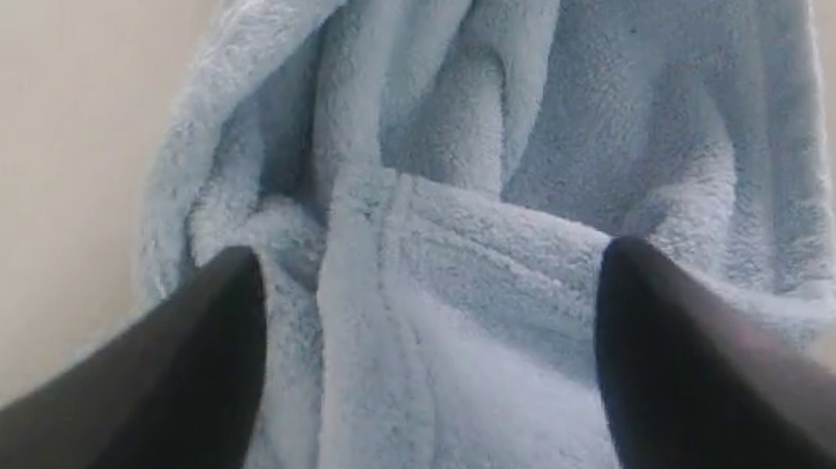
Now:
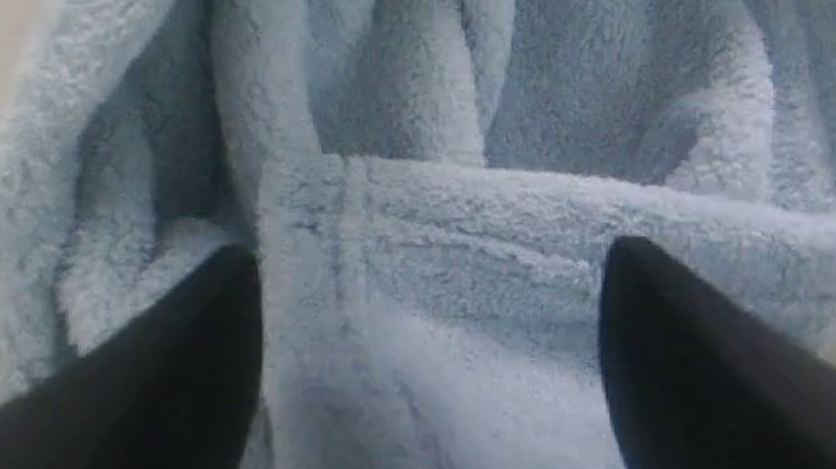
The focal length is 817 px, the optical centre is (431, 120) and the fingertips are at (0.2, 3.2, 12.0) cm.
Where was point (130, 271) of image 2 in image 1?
[240, 216]
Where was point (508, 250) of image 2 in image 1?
[504, 261]
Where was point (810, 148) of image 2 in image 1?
[760, 251]
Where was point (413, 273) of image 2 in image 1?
[433, 263]
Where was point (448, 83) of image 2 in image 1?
[483, 138]
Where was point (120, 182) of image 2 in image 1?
[242, 156]
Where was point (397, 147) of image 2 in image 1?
[436, 176]
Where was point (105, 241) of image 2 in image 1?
[228, 192]
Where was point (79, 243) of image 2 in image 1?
[210, 190]
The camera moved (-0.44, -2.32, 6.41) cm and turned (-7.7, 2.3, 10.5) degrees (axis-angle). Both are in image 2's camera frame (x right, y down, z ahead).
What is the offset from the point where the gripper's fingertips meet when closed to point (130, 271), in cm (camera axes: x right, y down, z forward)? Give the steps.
Match in image 1: (240, 216)
Lens distortion: small
Corrected for the turn = (240, 216) rotated by (7.7, -2.3, -10.5) degrees = (218, 143)
Parallax in y = 143 - 271 = -128 px
Pixels from centre = 143 - 120 = 23 px
Depth = (focal length × move down - pixels from centre × move ahead) / parallax = (817 × (-2.32) - 23 × 6.41) / (-128) = (-1895.44 - 147.43) / (-128) = -2042.87 / (-128) = 16.0 cm
Right of the camera = (x - centre x) × depth / focal length = (130 - 431) × 16.0 / 817 = -5.9 cm
Down from the camera = (y - centre y) × depth / focal length = (271 - 120) × 16.0 / 817 = 3.0 cm
From the fingertips = (right, down, depth) - fingertips = (-5.9, 3.0, 16.0) - (0.2, 3.2, 12.0) = (-6.1, -0.2, 4.0) cm
Between the fingers? no
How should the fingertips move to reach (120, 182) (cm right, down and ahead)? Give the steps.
Match in image 1: (242, 156)
Lens distortion: small
Corrected for the turn = (242, 156) rotated by (7.7, -2.3, -10.5) degrees = (207, 84)
Parallax in y = 84 - 182 = -98 px
Pixels from centre = 84 - 120 = -36 px
Depth = (focal length × move down - pixels from centre × move ahead) / parallax = (817 × (-2.32) - (-36) × 6.41) / (-98) = (-1895.44 - (-230.76)) / (-98) = -1664.68 / (-98) = 17.0 cm
Right of the camera = (x - centre x) × depth / focal length = (120 - 431) × 17.0 / 817 = -6.5 cm
Down from the camera = (y - centre y) × depth / focal length = (182 - 120) × 17.0 / 817 = 1.3 cm
From the fingertips = (right, down, depth) - fingertips = (-6.5, 1.3, 17.0) - (0.2, 3.2, 12.0) = (-6.7, -1.9, 5.0) cm
Between the fingers? no
